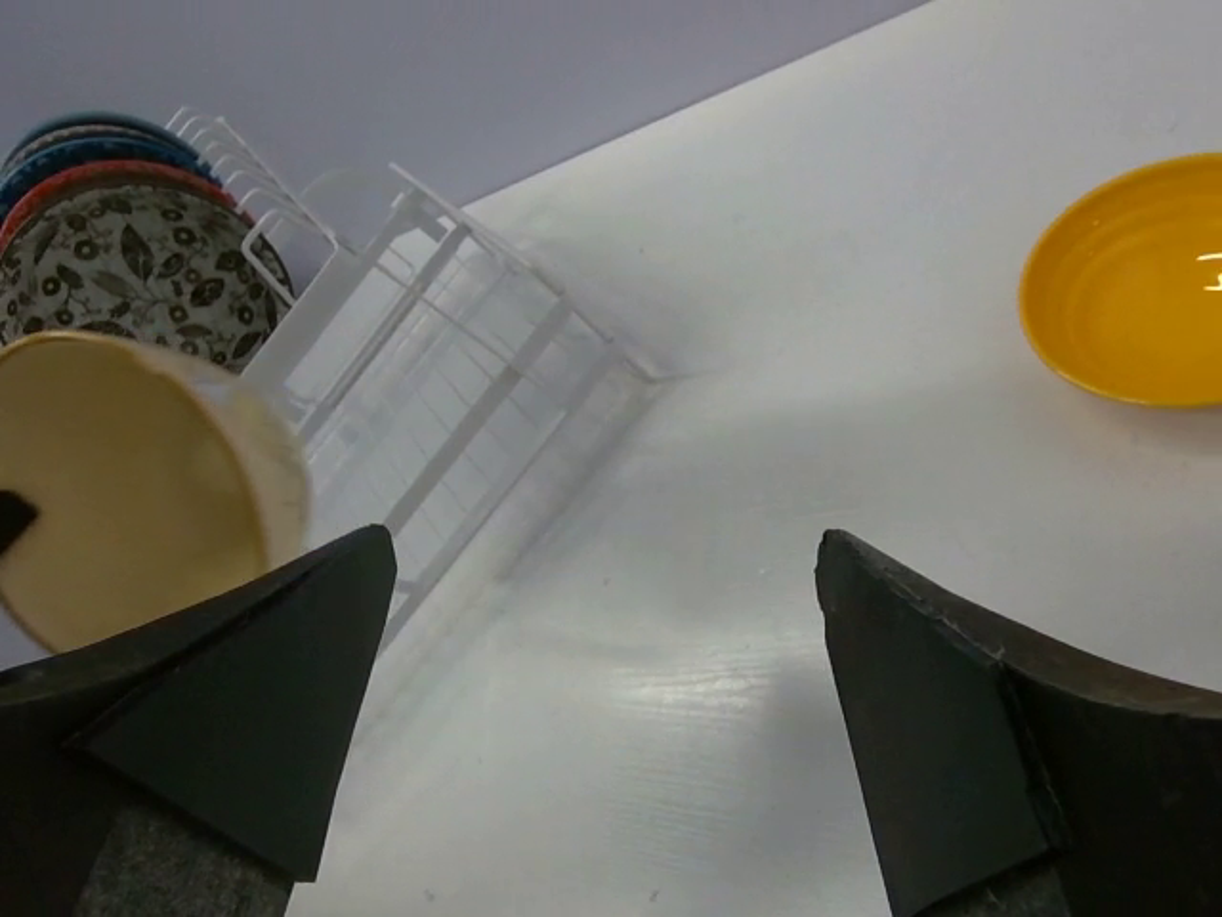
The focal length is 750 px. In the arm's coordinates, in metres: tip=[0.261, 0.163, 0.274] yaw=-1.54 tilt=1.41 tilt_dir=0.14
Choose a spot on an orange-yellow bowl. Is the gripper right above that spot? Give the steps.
Orange-yellow bowl: pixel (1121, 277)
Spot straight below the gripper: (951, 729)
Error right in the image ≈ 0.124 m
Error up in the image ≈ 0.194 m
Image right, in the arm's axes = (cos(yaw), sin(yaw)) = (cos(-1.54), sin(-1.54)) = (0.031, -1.000)
Image up, in the arm's axes = (-sin(yaw), cos(yaw)) = (1.000, 0.031)
Move = error right · image right + error up · image up = 0.124 · (0.031, -1.000) + 0.194 · (1.000, 0.031) = (0.198, -0.118) m
New position = tip + move = (0.261, 0.163) + (0.198, -0.118) = (0.459, 0.045) m
Distance to move = √(0.198² + (-0.118)²) = 0.230 m
Lined up (within 0.02 m)? 0.230 ≥ 0.02, so no
